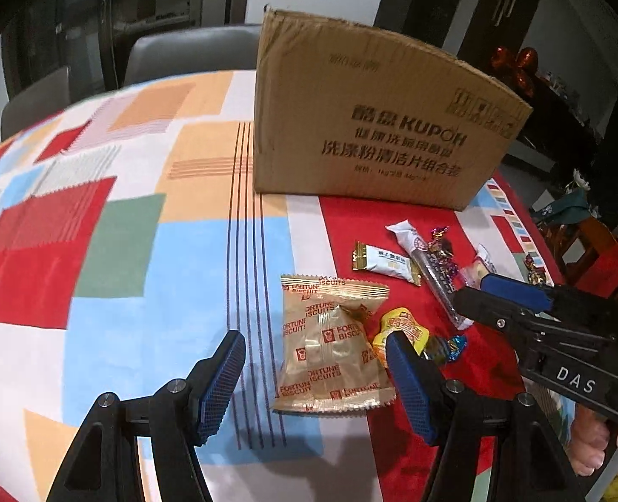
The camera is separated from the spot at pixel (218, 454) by 11 centimetres.
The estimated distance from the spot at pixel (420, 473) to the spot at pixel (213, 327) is 17 centimetres.
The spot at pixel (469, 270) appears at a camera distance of 20 centimetres.
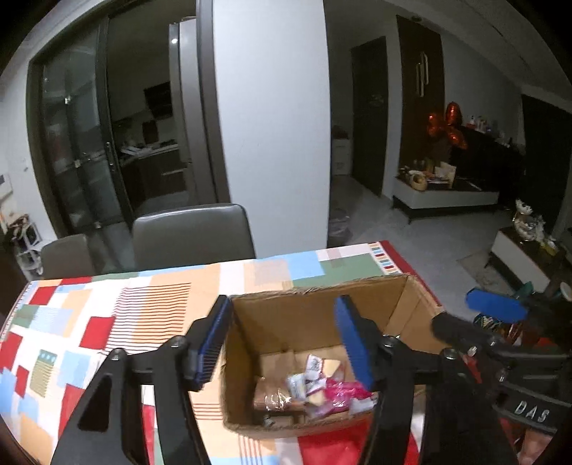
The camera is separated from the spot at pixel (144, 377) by 6 centimetres.
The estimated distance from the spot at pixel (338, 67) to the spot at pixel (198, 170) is 290 centimetres.
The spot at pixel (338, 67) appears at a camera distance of 251 centimetres.
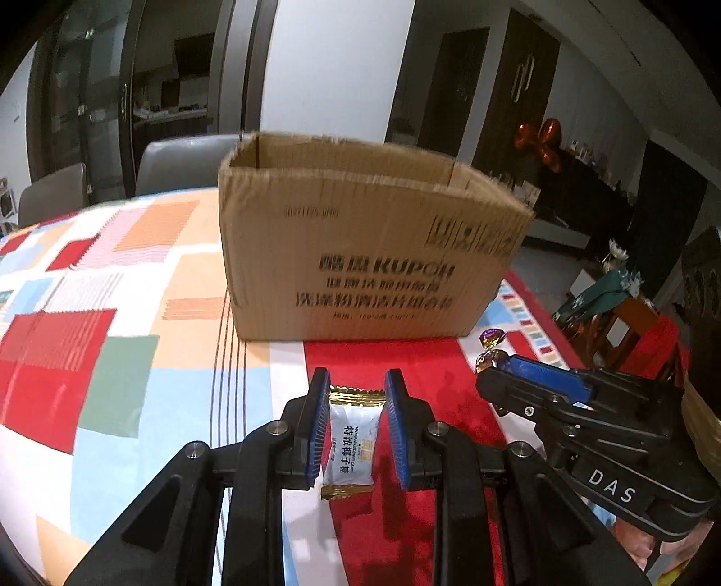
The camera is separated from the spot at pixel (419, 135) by 291 centimetres.
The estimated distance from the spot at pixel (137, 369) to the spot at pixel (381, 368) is 22 centimetres.
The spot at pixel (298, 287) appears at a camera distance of 19 centimetres.
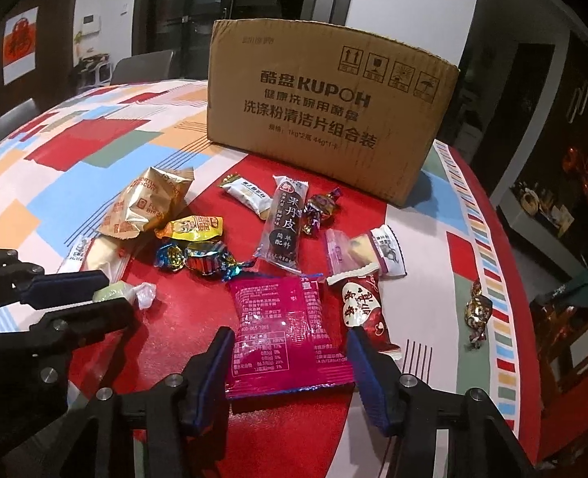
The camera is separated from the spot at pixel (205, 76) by 142 centimetres.
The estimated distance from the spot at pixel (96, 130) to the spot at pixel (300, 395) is 48 centimetres.
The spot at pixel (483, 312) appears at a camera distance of 14 centimetres.
